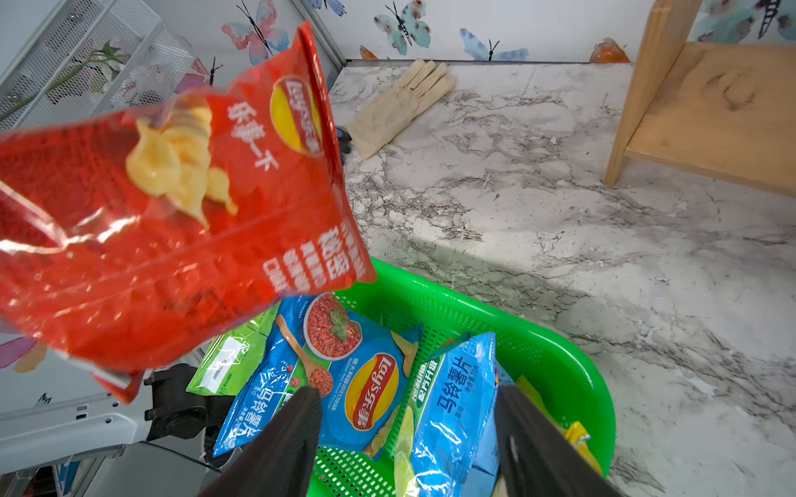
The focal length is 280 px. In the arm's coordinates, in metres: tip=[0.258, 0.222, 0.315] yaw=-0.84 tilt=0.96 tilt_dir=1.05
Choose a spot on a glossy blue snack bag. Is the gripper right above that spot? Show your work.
Glossy blue snack bag: at (344, 342)
Going straight down, the gripper lands at: (472, 395)
Offset right in the image ≈ -0.136 m
Offset up in the image ≈ 0.043 m
Image right, in the arm's axes = (cos(yaw), sin(yaw)) = (cos(-0.84), sin(-0.84)) = (0.667, -0.745)
Image up, in the arm's axes = (-sin(yaw), cos(yaw)) = (0.745, 0.667)
Move = offset right × image right + offset up × image up = -0.136 × (0.667, -0.745) + 0.043 × (0.745, 0.667) = (-0.059, 0.130) m
New position = tip + move = (0.258, 0.222) + (-0.059, 0.130) = (0.199, 0.352) m
Distance to move = √((-0.059)² + 0.130²) = 0.143 m
Lined up (within 0.02 m)? 0.143 ≥ 0.02, so no
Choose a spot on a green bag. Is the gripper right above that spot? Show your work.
Green bag: at (233, 358)
Going straight down, the gripper lands at: (472, 395)
Offset right in the image ≈ -0.256 m
Offset up in the image ≈ 0.028 m
Image right, in the arm's axes = (cos(yaw), sin(yaw)) = (cos(-0.84), sin(-0.84)) = (0.667, -0.745)
Image up, in the arm's axes = (-sin(yaw), cos(yaw)) = (0.745, 0.667)
Move = offset right × image right + offset up × image up = -0.256 × (0.667, -0.745) + 0.028 × (0.745, 0.667) = (-0.150, 0.209) m
New position = tip + move = (0.258, 0.222) + (-0.150, 0.209) = (0.108, 0.431) m
Distance to move = √((-0.150)² + 0.209²) = 0.257 m
Lined up (within 0.02 m)? 0.257 ≥ 0.02, so no
